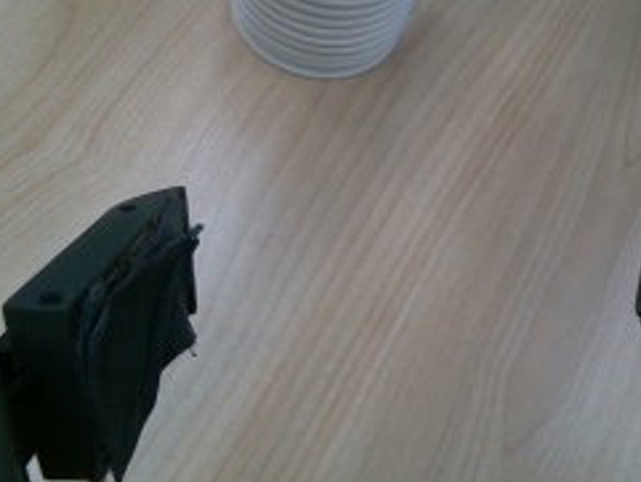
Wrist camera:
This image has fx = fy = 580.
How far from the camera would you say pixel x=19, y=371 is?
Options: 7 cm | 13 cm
7 cm

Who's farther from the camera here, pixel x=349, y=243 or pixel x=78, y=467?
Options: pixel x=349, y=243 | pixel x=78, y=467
pixel x=349, y=243

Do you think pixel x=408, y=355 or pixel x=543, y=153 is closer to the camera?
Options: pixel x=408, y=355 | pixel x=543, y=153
pixel x=408, y=355

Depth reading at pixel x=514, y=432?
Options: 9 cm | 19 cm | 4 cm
19 cm

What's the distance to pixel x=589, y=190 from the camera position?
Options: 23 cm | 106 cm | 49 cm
23 cm

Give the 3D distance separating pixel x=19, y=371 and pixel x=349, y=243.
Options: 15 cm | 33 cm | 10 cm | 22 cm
15 cm

